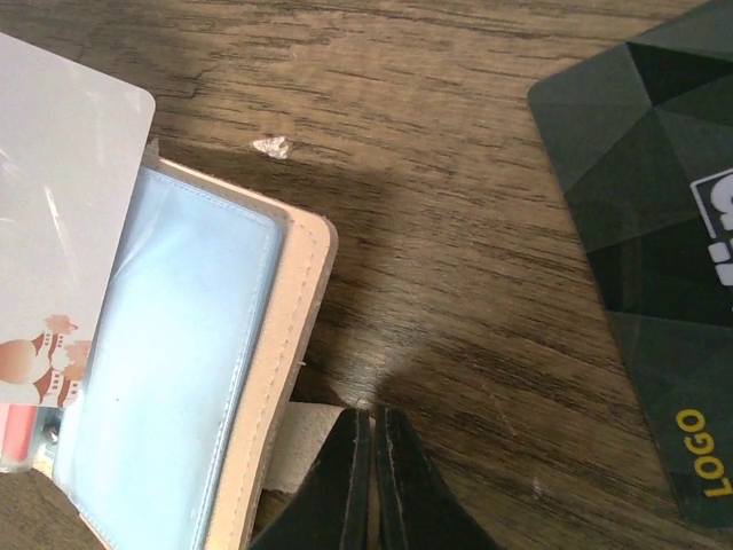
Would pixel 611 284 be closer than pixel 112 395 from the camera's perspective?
Yes

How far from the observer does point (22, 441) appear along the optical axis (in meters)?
0.115

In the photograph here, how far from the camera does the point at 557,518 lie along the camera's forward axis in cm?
8.6

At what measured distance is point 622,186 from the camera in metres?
0.080

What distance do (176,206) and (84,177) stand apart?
2.0cm

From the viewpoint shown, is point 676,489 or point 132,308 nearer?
point 676,489

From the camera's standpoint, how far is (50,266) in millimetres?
100

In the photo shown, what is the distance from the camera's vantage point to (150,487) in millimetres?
100

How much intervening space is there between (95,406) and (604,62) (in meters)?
0.135

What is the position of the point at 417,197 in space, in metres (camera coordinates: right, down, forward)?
(0.011, -0.016, 0.095)

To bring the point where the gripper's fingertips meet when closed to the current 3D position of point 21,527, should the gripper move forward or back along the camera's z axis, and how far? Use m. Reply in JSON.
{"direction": "forward", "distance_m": 0.050}

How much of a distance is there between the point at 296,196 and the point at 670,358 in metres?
0.082

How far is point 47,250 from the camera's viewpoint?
0.098m

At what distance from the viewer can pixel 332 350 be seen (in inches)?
4.04

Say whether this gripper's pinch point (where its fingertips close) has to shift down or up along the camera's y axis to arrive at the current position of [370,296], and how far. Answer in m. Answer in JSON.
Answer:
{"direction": "up", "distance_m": 0.030}

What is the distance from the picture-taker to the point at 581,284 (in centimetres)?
8.4

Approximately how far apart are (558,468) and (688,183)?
5.7 cm

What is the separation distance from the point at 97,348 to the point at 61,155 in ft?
0.156

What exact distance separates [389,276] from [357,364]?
0.070ft

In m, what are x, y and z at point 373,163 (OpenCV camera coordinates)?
(0.002, -0.024, 0.098)

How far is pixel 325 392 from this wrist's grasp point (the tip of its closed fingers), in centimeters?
1.5

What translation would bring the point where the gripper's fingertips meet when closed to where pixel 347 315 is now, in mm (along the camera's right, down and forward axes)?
(-5, -25, 6)

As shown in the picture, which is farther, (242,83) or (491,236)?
(242,83)

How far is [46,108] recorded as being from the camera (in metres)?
0.087

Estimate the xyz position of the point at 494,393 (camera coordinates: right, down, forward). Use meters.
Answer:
(0.026, 0.024, 0.090)
